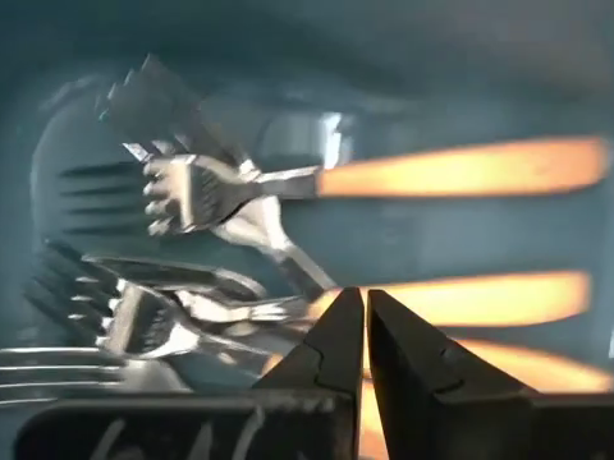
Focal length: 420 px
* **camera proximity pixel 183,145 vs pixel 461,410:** pixel 461,410
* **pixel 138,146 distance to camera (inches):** 6.1
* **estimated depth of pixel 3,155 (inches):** 6.0
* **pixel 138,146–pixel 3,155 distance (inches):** 1.9
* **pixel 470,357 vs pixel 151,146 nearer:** pixel 470,357
